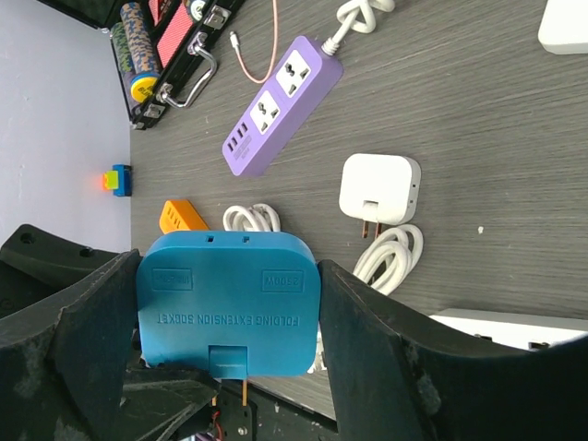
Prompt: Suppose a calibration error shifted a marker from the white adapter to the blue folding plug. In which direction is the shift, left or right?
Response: Left

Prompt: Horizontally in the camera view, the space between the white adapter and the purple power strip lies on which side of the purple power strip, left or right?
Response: Right

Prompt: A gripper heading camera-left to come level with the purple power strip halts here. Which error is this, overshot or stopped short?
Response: Overshot

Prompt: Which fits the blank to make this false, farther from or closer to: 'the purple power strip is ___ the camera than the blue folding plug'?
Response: Closer to

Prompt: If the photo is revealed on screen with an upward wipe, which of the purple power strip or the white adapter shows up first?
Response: The white adapter

